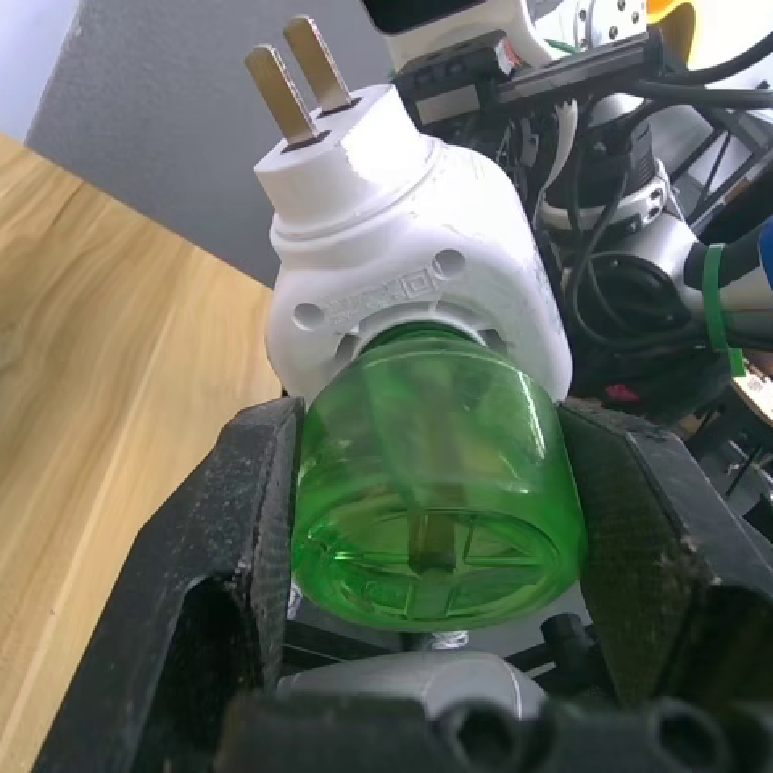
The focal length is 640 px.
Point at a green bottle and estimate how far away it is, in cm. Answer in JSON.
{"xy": [432, 485], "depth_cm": 8.0}
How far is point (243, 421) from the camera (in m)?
0.088
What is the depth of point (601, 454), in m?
0.083
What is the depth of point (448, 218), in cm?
10.5
